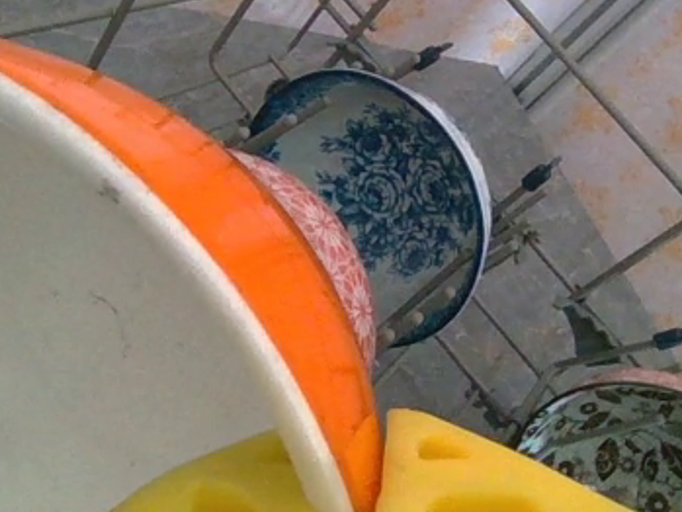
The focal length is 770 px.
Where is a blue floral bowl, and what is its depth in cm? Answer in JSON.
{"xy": [387, 161], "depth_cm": 35.0}
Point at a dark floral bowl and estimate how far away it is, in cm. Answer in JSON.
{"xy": [657, 440], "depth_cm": 36.0}
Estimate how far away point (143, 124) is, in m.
0.08
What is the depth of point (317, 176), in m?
0.36
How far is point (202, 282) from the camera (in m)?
0.06
